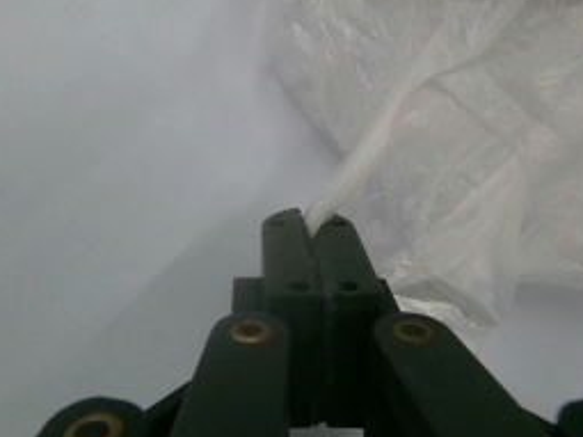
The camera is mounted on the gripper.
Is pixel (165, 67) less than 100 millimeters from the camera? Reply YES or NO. NO
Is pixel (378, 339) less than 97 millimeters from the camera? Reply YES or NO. YES
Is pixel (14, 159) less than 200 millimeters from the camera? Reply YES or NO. YES
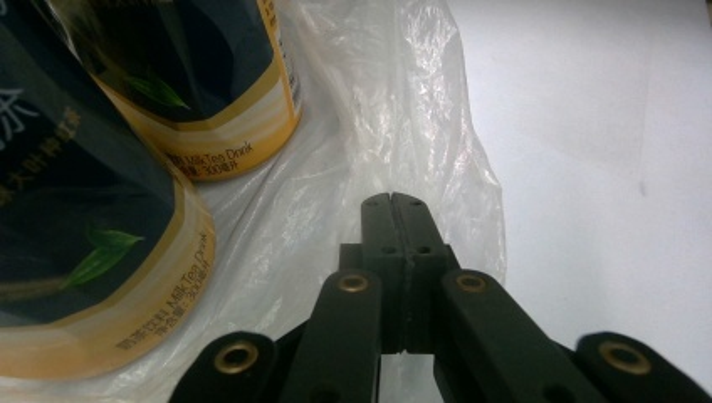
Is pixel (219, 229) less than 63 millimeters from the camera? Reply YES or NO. NO
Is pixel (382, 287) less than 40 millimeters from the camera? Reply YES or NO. NO
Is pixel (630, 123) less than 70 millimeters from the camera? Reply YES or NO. NO
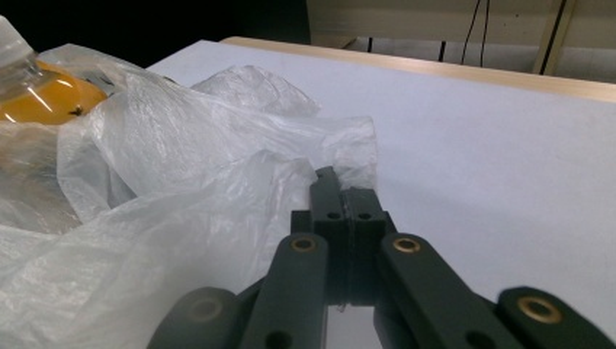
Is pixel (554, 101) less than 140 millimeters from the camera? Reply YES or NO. NO
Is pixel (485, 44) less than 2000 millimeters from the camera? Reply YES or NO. YES
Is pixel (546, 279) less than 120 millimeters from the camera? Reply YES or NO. NO
